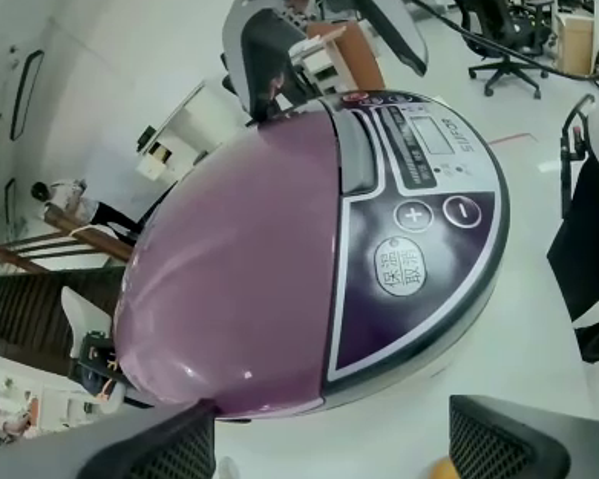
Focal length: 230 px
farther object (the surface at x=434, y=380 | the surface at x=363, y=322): The surface at x=434, y=380.
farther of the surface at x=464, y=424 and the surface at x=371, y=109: The surface at x=371, y=109.
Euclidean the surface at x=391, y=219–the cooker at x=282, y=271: 1.9 in.
